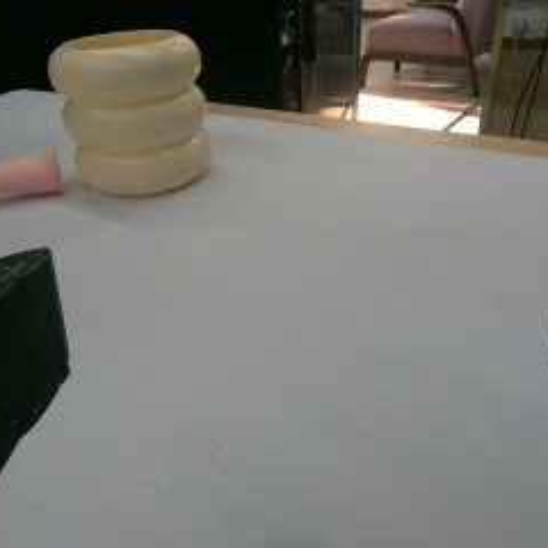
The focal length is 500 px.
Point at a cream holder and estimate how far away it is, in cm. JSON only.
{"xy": [122, 74], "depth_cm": 31.1}
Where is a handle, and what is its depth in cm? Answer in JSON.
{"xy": [23, 176], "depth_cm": 35.8}
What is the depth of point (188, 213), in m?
0.331
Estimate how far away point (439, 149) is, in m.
0.405
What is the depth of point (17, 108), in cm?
60.6
